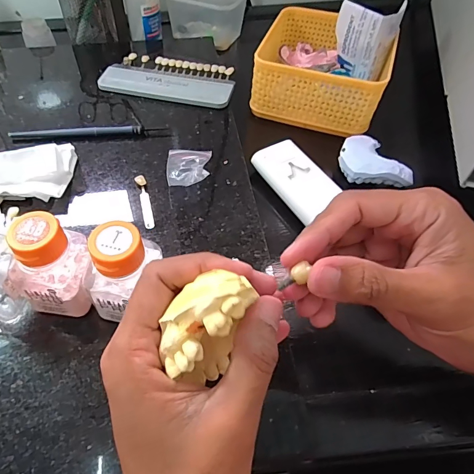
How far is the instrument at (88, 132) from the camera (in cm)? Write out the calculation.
Endpoints: (8, 136), (168, 129)
Real size ≈ 15.8 cm
Size in pixels = sqrt((168 - 8)^2 + (136 - 129)^2) = 160 px
Focal length ≈ 370 px
Depth = focal length * real size / size in pixels = 370 * 15.8 / 160 = 36.5 cm
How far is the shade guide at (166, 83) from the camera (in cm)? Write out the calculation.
Endpoints: (103, 71), (233, 90)
Real size ≈ 14.8 cm
Size in pixels = sqrt((233 - 103)^2 + (90 - 71)^2) = 131 px
Depth = focal length * real size / size in pixels = 370 * 14.8 / 131 = 41.8 cm
